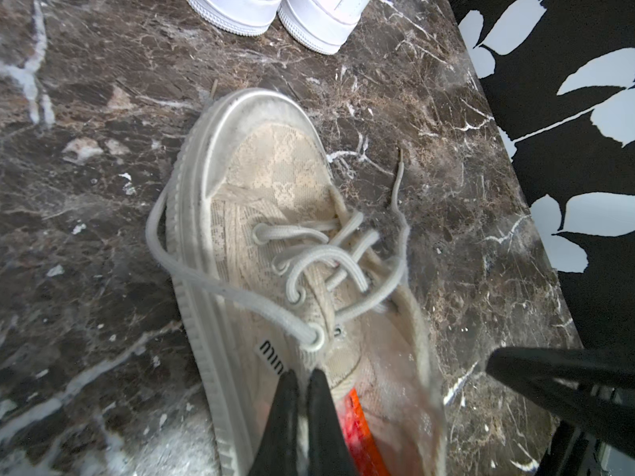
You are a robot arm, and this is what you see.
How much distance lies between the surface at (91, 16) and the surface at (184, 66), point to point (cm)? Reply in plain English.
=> The distance of the surface at (91, 16) from the surface at (184, 66) is about 5.3cm.
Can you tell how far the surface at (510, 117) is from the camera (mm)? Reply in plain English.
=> Along the camera's viewing axis, the surface at (510, 117) is 565mm out.
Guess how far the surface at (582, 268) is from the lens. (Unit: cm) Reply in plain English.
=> The distance from the camera to the surface at (582, 268) is 52.6cm.
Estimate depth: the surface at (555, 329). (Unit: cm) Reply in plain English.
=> In this image, the depth of the surface at (555, 329) is roughly 43.2cm.
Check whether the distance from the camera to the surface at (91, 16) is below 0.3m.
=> yes
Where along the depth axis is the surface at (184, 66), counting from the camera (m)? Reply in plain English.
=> The surface at (184, 66) sits 0.173m from the camera.
